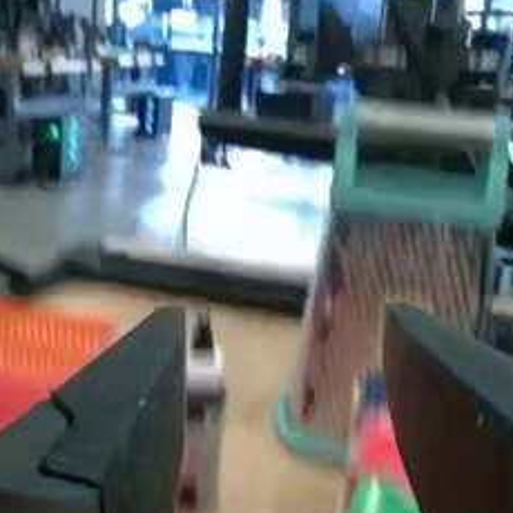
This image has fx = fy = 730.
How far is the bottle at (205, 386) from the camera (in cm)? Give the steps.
Actual size ~ 11.3 cm
Edge pixels: (199, 509), (209, 320)
Size in the image = sqrt((209 - 199)**2 + (509 - 320)**2) = 189 px
Depth = focal length * actual size / size in the image = 730 * 11.3 / 189 = 43.6 cm
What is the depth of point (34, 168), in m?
4.912
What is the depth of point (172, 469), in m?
0.090
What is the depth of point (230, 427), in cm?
53.0
